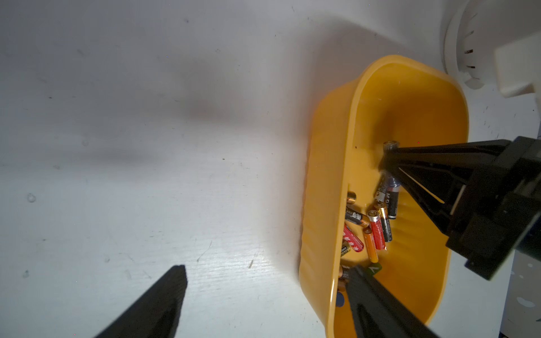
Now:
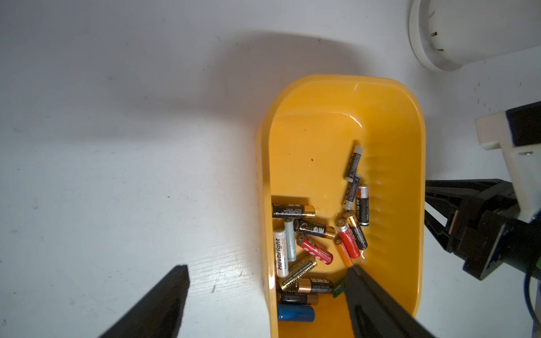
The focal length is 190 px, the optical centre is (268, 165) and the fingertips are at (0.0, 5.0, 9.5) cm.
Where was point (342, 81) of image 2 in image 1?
[417, 68]
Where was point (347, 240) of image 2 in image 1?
[376, 230]
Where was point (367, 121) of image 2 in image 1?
[407, 120]
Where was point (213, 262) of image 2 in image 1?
[255, 235]
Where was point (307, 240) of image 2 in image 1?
[345, 224]
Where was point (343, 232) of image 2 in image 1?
[374, 222]
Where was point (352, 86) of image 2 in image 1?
[420, 76]
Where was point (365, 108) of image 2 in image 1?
[410, 106]
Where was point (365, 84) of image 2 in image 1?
[431, 76]
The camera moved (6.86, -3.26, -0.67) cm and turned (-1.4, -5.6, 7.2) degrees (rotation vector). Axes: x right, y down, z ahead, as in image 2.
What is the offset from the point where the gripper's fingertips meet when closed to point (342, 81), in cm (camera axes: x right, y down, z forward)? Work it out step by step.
Match in image 1: (417, 68)
Lens distortion: small
With the camera's turn undone = (417, 68) rotated by (1.4, 5.6, -7.2) degrees = (437, 32)
Parallax in x = 437 − 342 = 95 px
Pixels from centre = 437 − 268 = 169 px
Depth = (focal length × move right − pixels from centre × move ahead) / parallax = (190 × 6.86 − 169 × (-0.67)) / 95 = (1303.4 − (-113.23)) / 95 = 1416.63 / 95 = 14.9 cm
Right of the camera ≈ 5.8 cm
Down from the camera ≈ -6.2 cm
Offset = (right, down, depth) − fingertips = (5.8, -6.2, 14.9) − (0.0, 5.0, 9.5) = (5.8, -11.2, 5.4) cm
Between the fingers? no
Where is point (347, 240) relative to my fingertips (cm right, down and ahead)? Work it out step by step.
Match in image 1: (376, 230)
Lens distortion: small
With the camera's turn undone = (376, 230) rotated by (1.4, 5.6, -7.2) degrees = (409, 213)
Parallax in x = 409 − 347 = 62 px
Pixels from centre = 409 − 268 = 141 px
Depth = (focal length × move right − pixels from centre × move ahead) / parallax = (190 × 6.86 − 141 × (-0.67)) / 62 = (1303.4 − (-94.47)) / 62 = 1397.87 / 62 = 22.5 cm
Right of the camera ≈ 9.4 cm
Down from the camera ≈ 8.3 cm
Offset = (right, down, depth) − fingertips = (9.4, 8.3, 22.5) − (0.0, 5.0, 9.5) = (9.4, 3.3, 13.0) cm
Between the fingers? no
